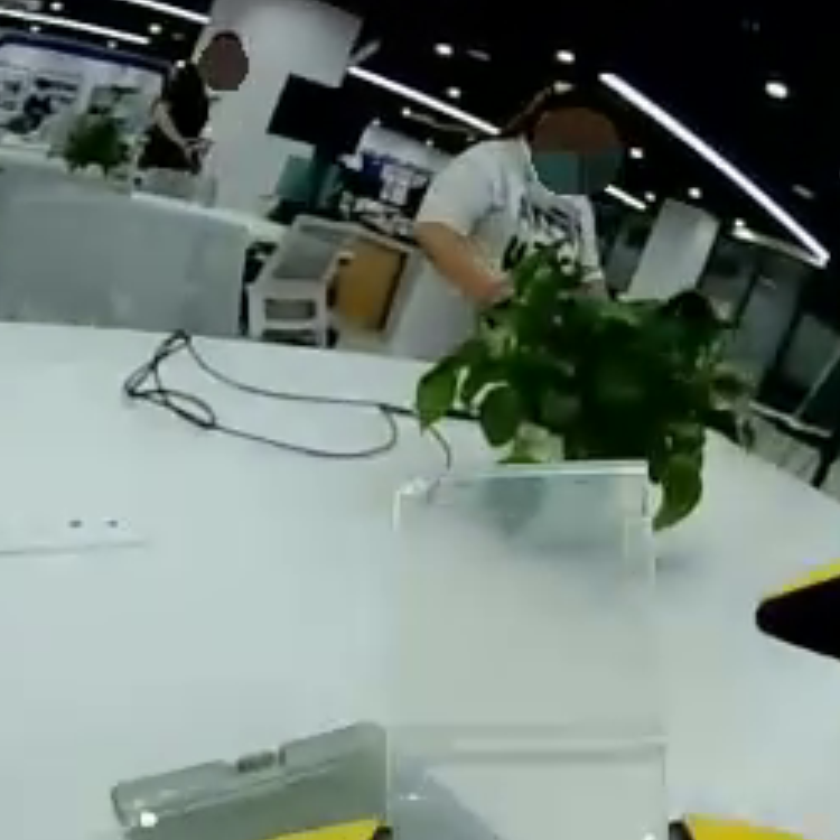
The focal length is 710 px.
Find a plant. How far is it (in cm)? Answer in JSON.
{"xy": [569, 374], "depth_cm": 67.2}
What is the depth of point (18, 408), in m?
0.589
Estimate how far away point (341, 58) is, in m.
4.280
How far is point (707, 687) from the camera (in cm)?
60.9
